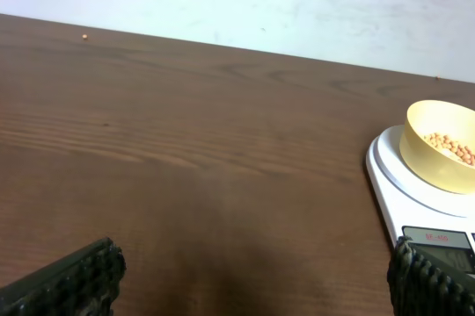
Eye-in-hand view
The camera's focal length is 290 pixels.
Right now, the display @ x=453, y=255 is 24.8cm from the gripper tips.
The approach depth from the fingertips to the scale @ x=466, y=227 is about 15.2cm.
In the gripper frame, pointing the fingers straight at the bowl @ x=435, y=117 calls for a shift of 21.3cm right and 3.4cm down.
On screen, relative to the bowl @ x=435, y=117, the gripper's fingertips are lower.
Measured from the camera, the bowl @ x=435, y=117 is 34.2cm away.
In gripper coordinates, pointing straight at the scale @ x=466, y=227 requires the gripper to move down.
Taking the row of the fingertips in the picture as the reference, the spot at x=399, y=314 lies below it.
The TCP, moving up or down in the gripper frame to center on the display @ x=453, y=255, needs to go 12.2cm down.
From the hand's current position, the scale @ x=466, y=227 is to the right.
